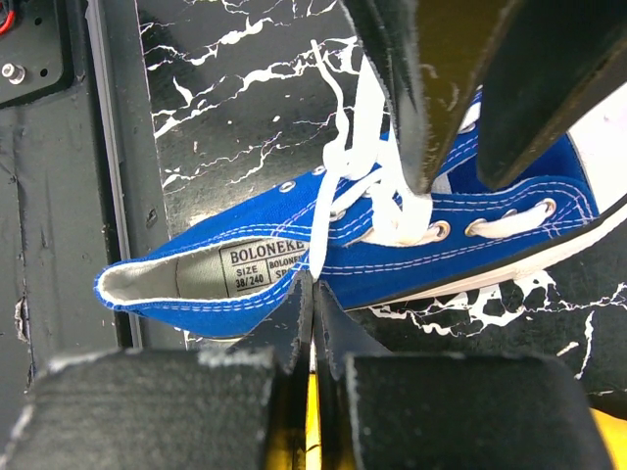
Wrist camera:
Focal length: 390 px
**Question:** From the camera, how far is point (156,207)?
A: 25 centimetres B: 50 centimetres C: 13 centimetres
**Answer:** A: 25 centimetres

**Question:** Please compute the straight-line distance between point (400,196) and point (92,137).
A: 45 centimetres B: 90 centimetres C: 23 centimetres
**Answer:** C: 23 centimetres

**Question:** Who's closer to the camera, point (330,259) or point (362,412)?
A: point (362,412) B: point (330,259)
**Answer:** A: point (362,412)

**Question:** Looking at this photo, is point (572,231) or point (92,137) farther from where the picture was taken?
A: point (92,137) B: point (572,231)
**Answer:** A: point (92,137)

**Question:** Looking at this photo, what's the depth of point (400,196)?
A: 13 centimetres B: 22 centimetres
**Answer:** A: 13 centimetres

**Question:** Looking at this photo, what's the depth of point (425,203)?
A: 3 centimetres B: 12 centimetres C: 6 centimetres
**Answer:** B: 12 centimetres

